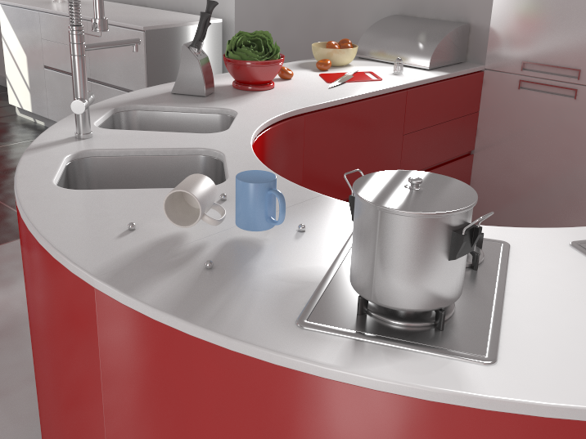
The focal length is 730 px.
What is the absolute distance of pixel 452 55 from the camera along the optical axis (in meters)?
3.20

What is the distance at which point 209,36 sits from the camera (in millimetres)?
4505

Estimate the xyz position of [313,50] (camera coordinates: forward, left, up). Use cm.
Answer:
(312, -9, 73)

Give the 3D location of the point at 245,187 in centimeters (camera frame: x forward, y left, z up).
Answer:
(138, 9, 6)

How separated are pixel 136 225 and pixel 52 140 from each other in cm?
68

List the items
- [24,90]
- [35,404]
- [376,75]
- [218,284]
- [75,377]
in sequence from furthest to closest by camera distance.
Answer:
[24,90]
[376,75]
[35,404]
[75,377]
[218,284]

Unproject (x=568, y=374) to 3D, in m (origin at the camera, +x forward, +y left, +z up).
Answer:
(1.03, -0.38, -0.22)

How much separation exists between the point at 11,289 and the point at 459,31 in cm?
222

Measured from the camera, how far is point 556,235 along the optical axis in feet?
4.90

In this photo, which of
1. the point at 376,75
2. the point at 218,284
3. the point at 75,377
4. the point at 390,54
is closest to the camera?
the point at 218,284

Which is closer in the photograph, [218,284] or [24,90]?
[218,284]

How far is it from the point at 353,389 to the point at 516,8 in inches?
98.7

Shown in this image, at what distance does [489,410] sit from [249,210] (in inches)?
23.6

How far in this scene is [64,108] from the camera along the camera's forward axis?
196 inches

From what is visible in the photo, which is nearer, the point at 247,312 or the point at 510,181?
the point at 247,312

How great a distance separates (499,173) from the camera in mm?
3355

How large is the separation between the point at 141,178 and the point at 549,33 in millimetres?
1929

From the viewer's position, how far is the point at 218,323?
1.13 meters

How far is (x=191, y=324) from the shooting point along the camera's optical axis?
3.68 feet

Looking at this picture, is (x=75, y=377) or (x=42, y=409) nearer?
(x=75, y=377)

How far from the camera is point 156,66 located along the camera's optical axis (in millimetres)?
4274

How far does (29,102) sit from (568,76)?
3.87 meters

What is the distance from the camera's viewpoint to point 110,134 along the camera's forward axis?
207 centimetres
